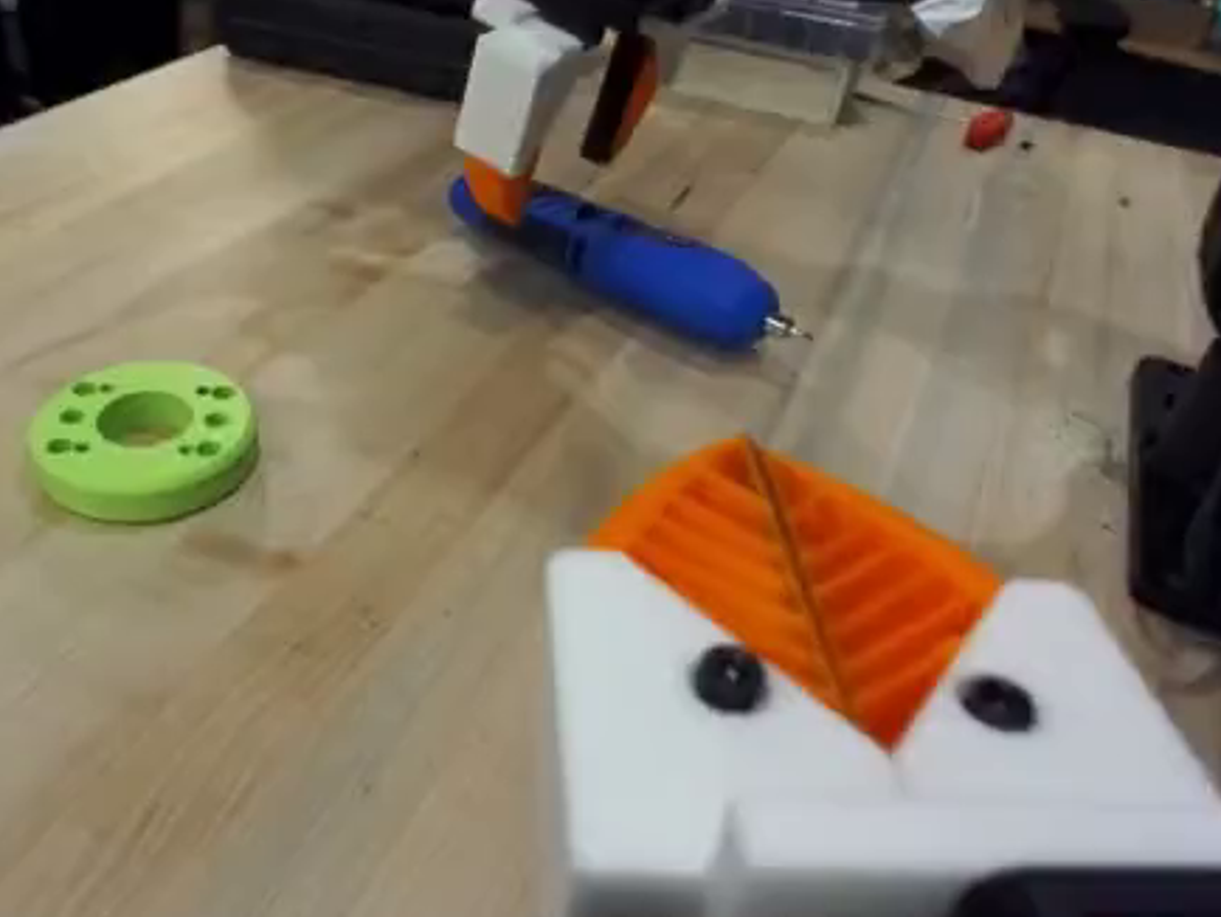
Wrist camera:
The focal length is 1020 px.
Side to side, the width of the lime-green disc is about 9.0 centimeters.
The lime-green disc appears at a camera distance of 44.1 centimeters.
